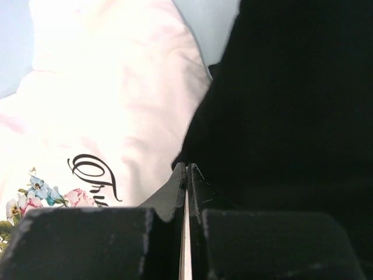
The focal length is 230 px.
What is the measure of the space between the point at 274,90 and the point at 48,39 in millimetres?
301

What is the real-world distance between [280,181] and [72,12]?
1.085 feet

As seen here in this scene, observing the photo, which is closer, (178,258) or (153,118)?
(178,258)

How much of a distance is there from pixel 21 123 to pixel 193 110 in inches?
9.81

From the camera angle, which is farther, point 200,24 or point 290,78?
point 200,24

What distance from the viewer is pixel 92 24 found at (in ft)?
0.938

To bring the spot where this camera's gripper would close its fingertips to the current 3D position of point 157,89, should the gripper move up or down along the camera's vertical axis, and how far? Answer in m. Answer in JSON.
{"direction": "up", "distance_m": 0.079}

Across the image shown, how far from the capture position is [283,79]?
0.755 ft

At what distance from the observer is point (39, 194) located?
0.325 meters

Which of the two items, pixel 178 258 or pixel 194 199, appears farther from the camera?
pixel 194 199

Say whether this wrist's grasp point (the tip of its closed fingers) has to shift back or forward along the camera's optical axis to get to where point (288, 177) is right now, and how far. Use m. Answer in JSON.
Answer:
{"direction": "forward", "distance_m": 0.085}

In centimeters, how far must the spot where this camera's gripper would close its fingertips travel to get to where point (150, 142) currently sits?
13.9

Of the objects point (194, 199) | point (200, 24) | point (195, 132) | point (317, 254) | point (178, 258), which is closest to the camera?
point (317, 254)

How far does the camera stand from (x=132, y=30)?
27.7 centimetres

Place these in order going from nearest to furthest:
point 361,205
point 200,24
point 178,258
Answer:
point 178,258, point 361,205, point 200,24

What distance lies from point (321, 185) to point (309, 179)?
0.013 metres

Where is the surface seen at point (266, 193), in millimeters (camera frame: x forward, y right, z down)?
(236, 81, 53)

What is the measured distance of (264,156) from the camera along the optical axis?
23.8 centimetres

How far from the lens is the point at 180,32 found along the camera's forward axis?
26.2 centimetres

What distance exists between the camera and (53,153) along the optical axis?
311 mm

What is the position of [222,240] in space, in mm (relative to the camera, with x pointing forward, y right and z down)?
(31, 5, 14)

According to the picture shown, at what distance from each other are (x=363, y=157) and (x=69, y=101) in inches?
13.63

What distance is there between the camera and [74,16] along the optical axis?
294 millimetres

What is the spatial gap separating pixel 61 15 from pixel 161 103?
7.26 inches

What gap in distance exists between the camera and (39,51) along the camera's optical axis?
0.311m

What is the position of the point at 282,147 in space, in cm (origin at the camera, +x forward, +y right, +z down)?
(23.5, 9.6, 0.6)

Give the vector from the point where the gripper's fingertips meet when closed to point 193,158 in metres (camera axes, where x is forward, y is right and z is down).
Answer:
(0.017, 0.005, -0.004)
